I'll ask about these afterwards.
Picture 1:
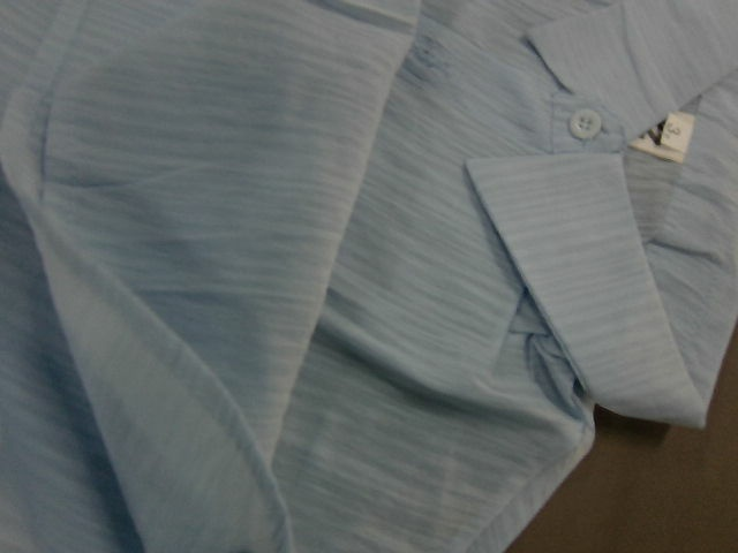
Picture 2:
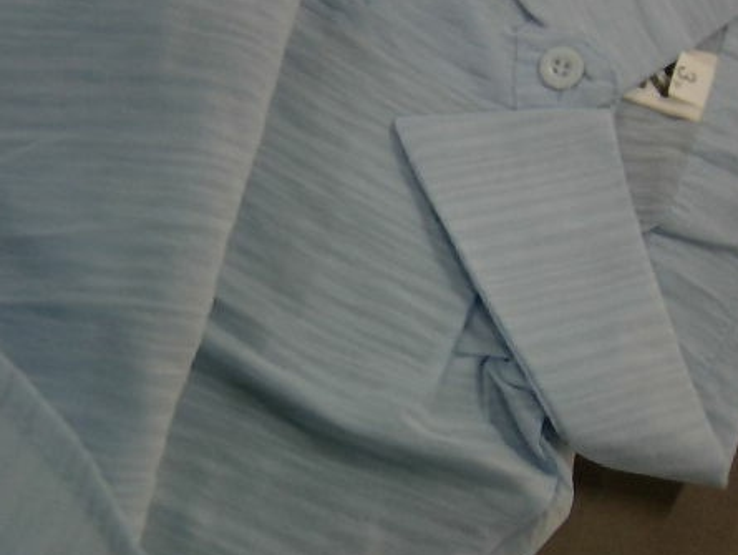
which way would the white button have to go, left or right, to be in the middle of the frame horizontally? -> Left.
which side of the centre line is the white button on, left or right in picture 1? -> Right.
